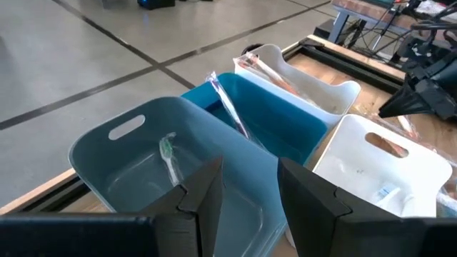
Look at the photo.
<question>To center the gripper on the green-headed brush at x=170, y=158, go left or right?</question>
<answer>left</answer>
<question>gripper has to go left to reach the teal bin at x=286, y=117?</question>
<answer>no</answer>
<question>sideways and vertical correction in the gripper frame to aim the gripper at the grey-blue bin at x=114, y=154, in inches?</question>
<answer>left by 5.6 inches and down by 2.4 inches</answer>
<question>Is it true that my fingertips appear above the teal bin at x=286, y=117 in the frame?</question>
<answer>no</answer>
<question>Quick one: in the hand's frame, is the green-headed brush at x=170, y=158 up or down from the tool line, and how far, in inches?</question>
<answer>down by 3.3 inches</answer>
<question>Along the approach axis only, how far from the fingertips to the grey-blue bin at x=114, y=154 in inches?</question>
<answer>approximately 5.6 inches</answer>
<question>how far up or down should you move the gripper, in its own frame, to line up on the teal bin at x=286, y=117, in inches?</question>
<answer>down by 1.9 inches</answer>
